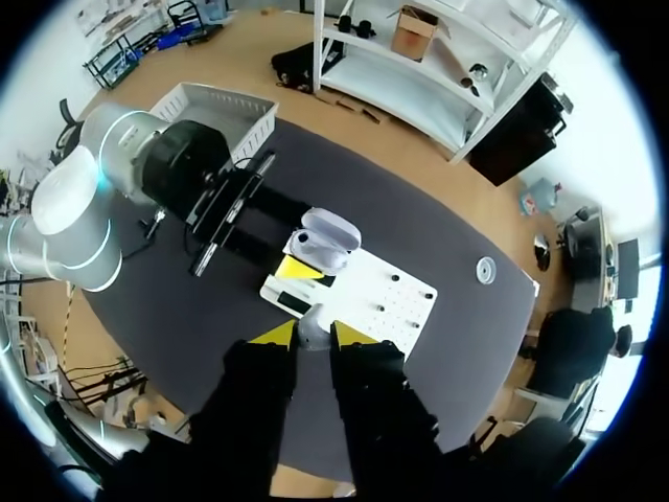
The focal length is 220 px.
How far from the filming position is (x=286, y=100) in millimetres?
1385

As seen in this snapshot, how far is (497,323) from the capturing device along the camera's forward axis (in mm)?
381

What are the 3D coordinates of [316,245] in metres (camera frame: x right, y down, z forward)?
(-0.004, 0.001, 0.169)

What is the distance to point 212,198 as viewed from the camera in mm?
165

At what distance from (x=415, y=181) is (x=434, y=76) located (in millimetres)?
690

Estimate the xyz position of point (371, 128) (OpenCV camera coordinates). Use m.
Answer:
(0.347, -0.808, 1.362)

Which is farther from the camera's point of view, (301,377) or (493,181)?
(493,181)

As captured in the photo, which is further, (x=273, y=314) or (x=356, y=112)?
(x=356, y=112)

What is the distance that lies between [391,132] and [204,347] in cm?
158.7

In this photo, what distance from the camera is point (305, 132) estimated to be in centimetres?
44.1

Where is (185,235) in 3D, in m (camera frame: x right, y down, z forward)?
(-0.266, -0.016, 0.375)

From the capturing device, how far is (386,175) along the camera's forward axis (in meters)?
0.430

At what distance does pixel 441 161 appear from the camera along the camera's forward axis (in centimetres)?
134.0

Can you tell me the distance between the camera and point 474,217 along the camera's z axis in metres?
1.268

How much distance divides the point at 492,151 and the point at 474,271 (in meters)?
1.337

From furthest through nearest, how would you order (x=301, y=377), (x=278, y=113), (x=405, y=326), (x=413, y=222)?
(x=278, y=113) > (x=413, y=222) > (x=405, y=326) > (x=301, y=377)

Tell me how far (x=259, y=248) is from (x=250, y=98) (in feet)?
1.287

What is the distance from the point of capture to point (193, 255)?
369 mm

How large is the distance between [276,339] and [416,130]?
5.674 ft

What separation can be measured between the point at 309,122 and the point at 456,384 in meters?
1.566

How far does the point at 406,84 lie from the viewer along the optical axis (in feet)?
4.213

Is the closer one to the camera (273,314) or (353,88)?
(273,314)

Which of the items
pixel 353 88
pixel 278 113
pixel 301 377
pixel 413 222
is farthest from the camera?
pixel 278 113
